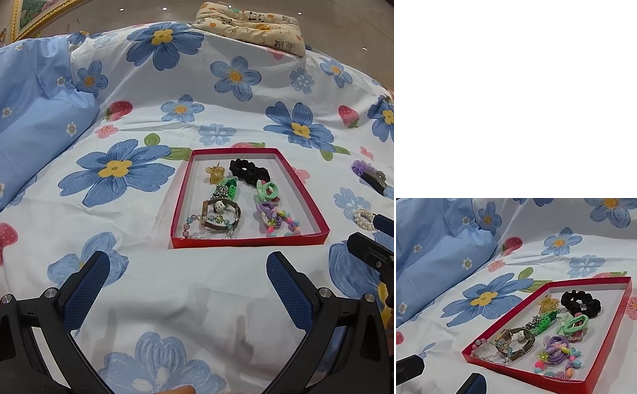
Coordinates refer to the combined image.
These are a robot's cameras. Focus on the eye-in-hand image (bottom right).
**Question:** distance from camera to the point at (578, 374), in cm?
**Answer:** ~19.6cm.

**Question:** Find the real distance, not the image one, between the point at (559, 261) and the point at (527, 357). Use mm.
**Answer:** ~397mm.

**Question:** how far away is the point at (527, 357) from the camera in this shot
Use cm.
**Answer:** ~26.9cm.

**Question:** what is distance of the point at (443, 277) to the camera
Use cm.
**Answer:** ~72.3cm.

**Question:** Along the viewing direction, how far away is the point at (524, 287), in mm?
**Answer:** ~526mm.

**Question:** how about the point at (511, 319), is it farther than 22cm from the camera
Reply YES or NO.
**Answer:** YES.

